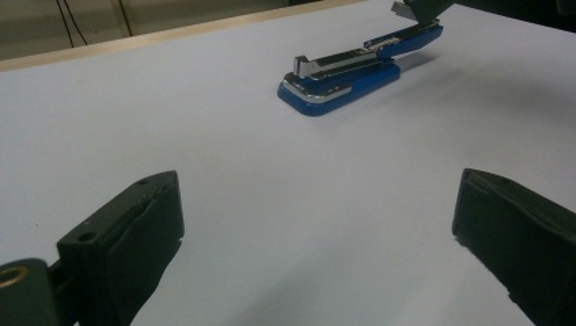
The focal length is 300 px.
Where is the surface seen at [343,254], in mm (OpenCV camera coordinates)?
(30, 51, 163)

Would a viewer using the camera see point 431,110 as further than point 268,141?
Yes

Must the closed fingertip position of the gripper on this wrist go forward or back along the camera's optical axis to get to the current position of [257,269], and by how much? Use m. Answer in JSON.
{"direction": "forward", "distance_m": 0.041}

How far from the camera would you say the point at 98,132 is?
23.3 cm

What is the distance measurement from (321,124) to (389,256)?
12.4 cm

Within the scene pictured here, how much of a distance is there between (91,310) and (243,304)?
9.1 centimetres

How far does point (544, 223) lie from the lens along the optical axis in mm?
63

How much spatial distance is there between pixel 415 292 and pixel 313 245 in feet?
0.19

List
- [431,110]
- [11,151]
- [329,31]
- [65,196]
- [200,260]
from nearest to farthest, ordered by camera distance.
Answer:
[200,260] → [65,196] → [11,151] → [431,110] → [329,31]

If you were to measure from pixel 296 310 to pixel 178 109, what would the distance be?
0.641 ft

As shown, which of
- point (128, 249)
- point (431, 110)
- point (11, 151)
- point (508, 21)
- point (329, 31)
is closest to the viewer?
point (128, 249)

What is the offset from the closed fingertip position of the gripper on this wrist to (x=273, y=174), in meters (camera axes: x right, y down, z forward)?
(-0.020, 0.000, 0.092)

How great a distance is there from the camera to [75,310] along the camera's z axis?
61 mm

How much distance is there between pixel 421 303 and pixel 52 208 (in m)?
0.22

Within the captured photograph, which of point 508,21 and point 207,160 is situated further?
point 508,21

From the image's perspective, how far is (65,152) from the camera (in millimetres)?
214

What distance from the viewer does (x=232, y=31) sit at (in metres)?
0.40

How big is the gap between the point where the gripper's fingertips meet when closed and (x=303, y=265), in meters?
0.06

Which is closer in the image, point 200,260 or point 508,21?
point 200,260

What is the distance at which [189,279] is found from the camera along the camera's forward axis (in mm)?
150

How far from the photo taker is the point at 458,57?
36.3cm

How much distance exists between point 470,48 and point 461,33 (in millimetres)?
52

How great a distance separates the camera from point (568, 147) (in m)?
0.24

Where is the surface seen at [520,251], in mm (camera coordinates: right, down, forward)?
(54, 21, 68)

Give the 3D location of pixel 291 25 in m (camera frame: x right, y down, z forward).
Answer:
(0.005, -0.198, 0.421)

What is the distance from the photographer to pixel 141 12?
4.239 feet

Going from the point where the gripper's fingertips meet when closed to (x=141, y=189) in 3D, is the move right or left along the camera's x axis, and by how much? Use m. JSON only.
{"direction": "left", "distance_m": 0.049}
